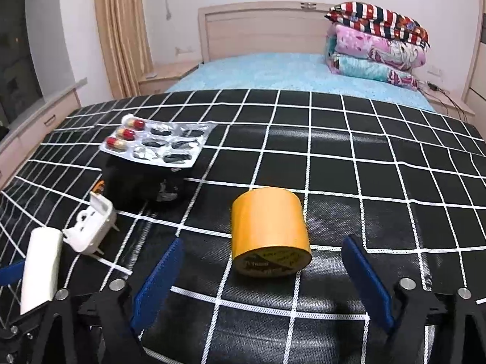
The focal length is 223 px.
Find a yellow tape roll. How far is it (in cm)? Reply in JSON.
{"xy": [269, 231], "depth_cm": 11.3}
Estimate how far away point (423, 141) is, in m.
0.237
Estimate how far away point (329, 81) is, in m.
1.120
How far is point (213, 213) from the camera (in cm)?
17.8
